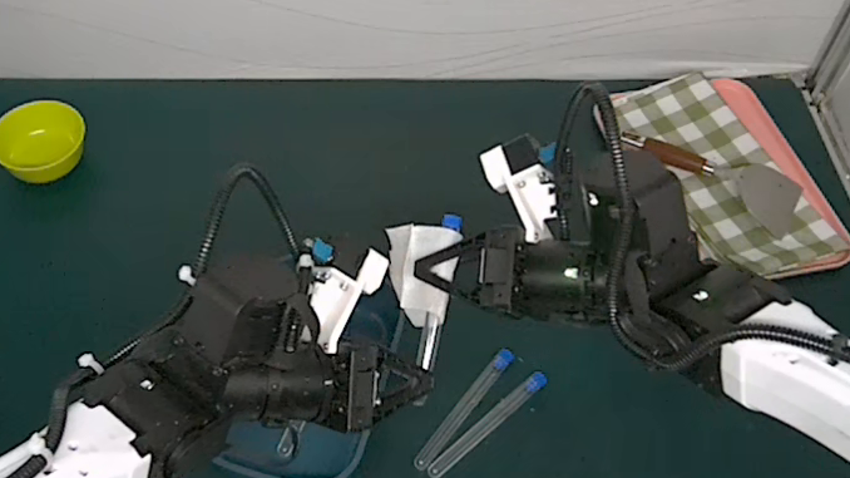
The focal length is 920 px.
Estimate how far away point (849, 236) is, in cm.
106.8
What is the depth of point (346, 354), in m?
0.680
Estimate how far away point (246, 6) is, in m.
1.180
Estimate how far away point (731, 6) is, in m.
1.182
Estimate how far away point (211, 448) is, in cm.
61.9
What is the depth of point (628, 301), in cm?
64.5
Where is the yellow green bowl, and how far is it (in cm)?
(40, 141), 114.0 cm
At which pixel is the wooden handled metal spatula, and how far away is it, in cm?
(774, 193), 110.4 cm
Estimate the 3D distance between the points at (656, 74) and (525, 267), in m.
0.606
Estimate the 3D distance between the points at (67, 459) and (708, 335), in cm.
40.5
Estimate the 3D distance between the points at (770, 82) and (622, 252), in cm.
76.3
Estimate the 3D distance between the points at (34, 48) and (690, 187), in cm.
86.2
